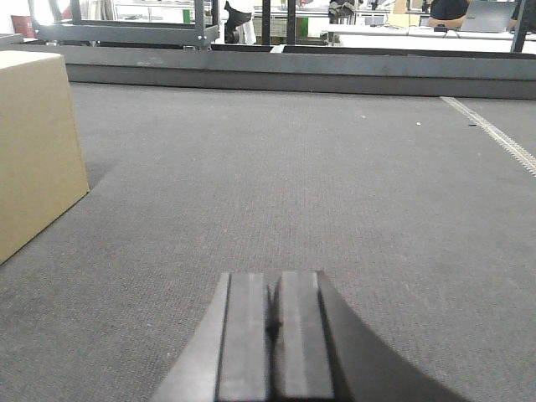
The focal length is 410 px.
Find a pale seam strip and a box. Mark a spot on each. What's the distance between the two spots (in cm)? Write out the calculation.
Pale seam strip: pixel (494, 134), depth ~ 67.1 cm
Box: pixel (33, 142), depth ~ 38.1 cm
Difference across the image ~ 57.9 cm
Depth difference = 67.1 - 38.1 = 29.0 cm
Distance = sqrt(difference across the image**2 + depth difference**2) = sqrt(57.9**2 + 29.0**2) = 64.8 cm
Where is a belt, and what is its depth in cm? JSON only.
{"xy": [335, 185], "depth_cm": 49.7}
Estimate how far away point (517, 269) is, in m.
0.35
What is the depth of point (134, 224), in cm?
41.2
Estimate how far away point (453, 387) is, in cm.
25.6
